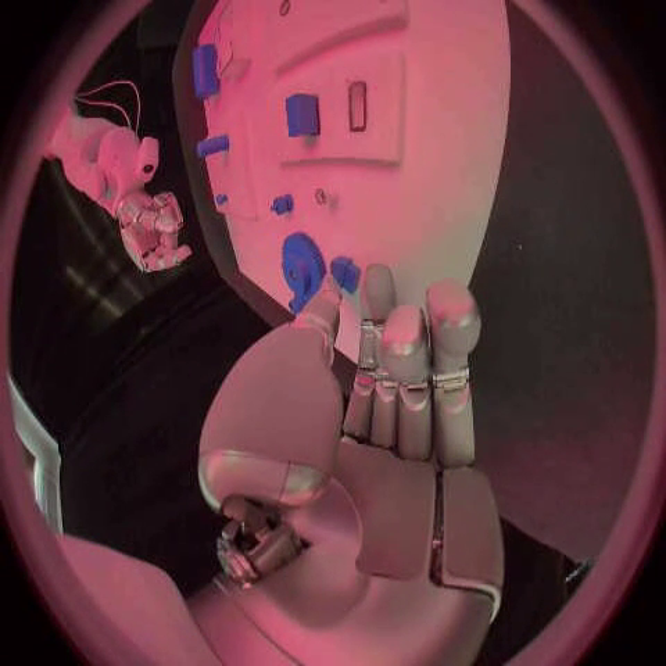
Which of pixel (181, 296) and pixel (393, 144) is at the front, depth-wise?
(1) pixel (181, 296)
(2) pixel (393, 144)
2
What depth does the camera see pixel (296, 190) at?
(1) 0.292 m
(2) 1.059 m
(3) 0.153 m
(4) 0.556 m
3
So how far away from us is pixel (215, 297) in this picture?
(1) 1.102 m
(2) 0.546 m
1
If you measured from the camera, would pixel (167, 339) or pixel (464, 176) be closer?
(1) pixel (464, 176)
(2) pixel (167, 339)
1
